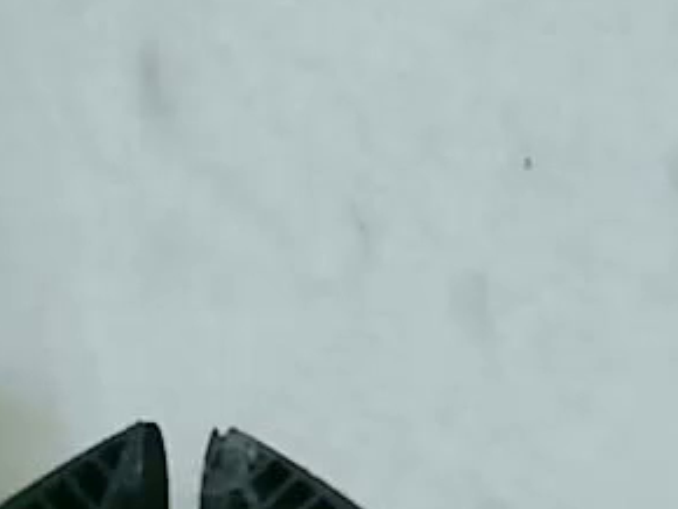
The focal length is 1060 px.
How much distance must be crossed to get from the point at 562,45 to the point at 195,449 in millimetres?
98

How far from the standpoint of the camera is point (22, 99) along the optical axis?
0.496 ft

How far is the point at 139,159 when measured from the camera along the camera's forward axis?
0.157 m

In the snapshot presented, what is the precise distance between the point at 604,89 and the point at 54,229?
4.06 inches

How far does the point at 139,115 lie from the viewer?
159mm

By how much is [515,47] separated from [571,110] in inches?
0.59

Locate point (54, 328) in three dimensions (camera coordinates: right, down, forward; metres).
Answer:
(-0.040, 0.010, 0.146)

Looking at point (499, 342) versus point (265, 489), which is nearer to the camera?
point (265, 489)

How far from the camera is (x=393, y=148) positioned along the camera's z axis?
177 millimetres

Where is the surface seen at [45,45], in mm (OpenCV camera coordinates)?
(-43, -31, 154)

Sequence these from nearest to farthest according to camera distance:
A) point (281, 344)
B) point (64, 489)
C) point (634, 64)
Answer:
point (64, 489) < point (281, 344) < point (634, 64)

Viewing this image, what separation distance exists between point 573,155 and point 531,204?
1.3cm

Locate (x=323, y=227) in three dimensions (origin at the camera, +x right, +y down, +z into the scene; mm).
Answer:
(-2, -4, 168)

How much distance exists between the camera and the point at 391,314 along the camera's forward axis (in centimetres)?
17.1

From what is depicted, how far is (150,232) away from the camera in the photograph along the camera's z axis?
6.12 inches

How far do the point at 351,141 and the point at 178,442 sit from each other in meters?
0.057

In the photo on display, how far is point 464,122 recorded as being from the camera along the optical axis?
0.184 m

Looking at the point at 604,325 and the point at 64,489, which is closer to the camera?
the point at 64,489

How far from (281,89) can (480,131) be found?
3.6 centimetres

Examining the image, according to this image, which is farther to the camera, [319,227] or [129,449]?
[319,227]

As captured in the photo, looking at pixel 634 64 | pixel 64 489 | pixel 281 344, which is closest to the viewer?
pixel 64 489

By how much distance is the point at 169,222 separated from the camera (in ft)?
0.515

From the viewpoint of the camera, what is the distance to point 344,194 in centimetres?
17.1
